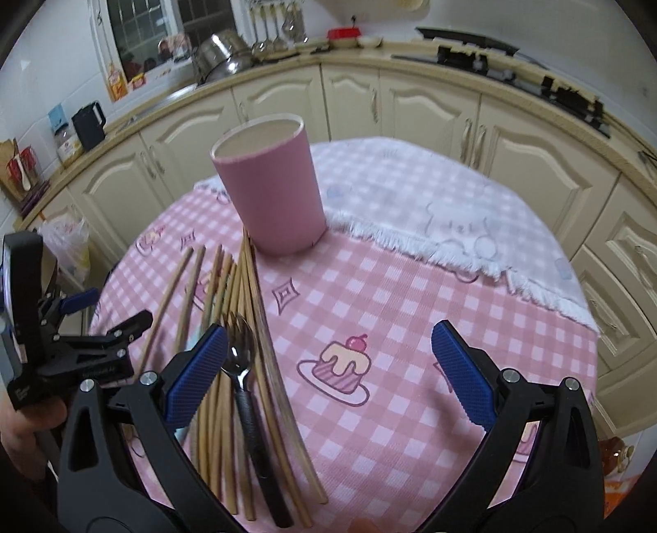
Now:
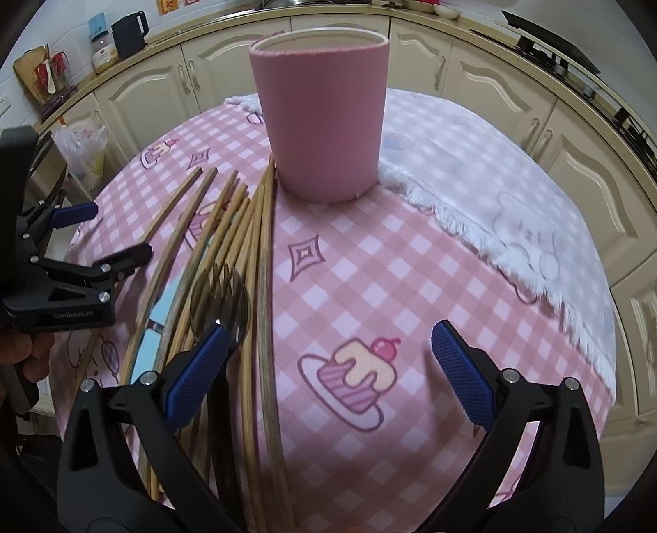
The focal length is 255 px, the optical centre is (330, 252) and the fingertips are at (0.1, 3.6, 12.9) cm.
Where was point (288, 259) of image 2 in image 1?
[274, 300]
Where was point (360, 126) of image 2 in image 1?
[300, 194]
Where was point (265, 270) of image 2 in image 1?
[259, 311]
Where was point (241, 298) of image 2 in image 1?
[246, 332]
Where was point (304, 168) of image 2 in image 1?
[270, 233]
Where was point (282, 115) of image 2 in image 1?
[244, 201]
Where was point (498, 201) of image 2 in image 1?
[427, 211]
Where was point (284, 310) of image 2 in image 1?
[279, 335]
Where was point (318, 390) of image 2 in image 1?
[315, 383]
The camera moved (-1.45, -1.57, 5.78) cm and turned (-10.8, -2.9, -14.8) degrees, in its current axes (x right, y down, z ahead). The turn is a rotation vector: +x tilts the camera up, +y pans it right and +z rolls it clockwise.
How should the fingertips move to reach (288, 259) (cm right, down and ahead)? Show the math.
In image 1: (274, 300)
Lens distortion: small
With the camera's turn undone = (274, 300) rotated by (10.8, 2.9, 14.8) degrees = (284, 238)
Shift in y = 238 - 259 = -21 px
Pixels from centre = 238 - 252 = -14 px
Depth = (focal length · move down - pixels from centre · move ahead) / shift = (255 · (-1.57) - (-14) · 5.78) / (-21) = (-400.35 - (-80.92)) / (-21) = -319.43 / (-21) = 15.2 cm
Right of the camera = (x - centre x) · depth / focal length = (288 - 330) · 15.2 / 255 = -2.5 cm
Down from the camera = (y - centre y) · depth / focal length = (259 - 252) · 15.2 / 255 = 0.4 cm
From the fingertips = (right, down, depth) - fingertips = (-2.5, 0.4, 15.2) - (0.1, 3.6, 12.9) = (-2.6, -3.2, 2.3) cm
If I closed now, would that point be between the fingertips? no
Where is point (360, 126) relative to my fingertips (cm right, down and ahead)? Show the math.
In image 1: (300, 194)
Lens distortion: too large to triangulate
Estimated depth ≈ 13.3 cm
Right of the camera ≈ 1.7 cm
Down from the camera ≈ -7.3 cm
From the fingertips = (right, down, depth) - fingertips = (1.7, -7.3, 13.3) - (0.1, 3.6, 12.9) = (1.6, -10.9, 0.4) cm
If I closed now, would that point be between the fingertips? no
